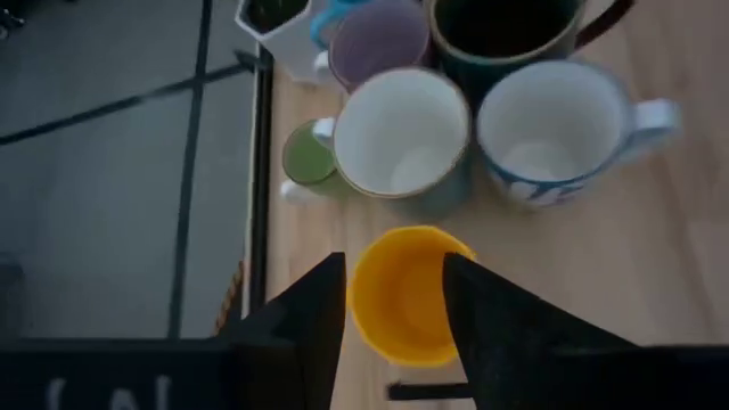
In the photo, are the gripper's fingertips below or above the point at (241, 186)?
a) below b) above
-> a
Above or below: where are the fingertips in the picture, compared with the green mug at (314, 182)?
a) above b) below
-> b
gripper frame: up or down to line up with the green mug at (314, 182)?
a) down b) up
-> a
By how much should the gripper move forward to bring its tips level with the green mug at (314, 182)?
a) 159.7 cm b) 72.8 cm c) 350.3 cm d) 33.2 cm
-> d
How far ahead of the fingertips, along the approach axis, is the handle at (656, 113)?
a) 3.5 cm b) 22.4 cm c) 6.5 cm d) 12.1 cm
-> d
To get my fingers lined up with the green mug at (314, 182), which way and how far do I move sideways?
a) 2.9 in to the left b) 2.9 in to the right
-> a
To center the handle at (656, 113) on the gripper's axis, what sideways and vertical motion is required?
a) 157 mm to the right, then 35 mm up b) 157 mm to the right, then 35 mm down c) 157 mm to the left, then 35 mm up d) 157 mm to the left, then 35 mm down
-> a
